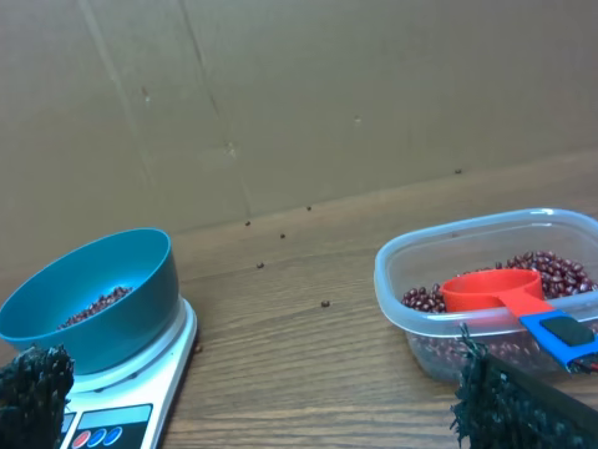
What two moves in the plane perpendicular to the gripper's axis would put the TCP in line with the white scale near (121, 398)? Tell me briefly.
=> Shift 12.5 cm left and 20.1 cm down.
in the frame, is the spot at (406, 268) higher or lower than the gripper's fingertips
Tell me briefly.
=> In the frame, the spot at (406, 268) appears higher than the gripper's fingertips.
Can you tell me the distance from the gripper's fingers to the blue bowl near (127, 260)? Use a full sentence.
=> The gap from the gripper tips to the blue bowl is around 39.3 cm.
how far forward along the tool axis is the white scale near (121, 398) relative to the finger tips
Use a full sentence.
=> Ignoring sideways offset, the white scale is ahead of the fingertips along the gripper's axis by 17.2 cm.
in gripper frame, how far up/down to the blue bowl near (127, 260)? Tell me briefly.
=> The gripper should go 15.6 cm down.
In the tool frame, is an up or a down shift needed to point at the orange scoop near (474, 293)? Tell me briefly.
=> Go down.
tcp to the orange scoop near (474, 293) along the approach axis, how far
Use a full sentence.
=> In the gripper's forward direction, the gap from the tips to the orange scoop near (474, 293) measures 15.1 cm.
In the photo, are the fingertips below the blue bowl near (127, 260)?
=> Yes.
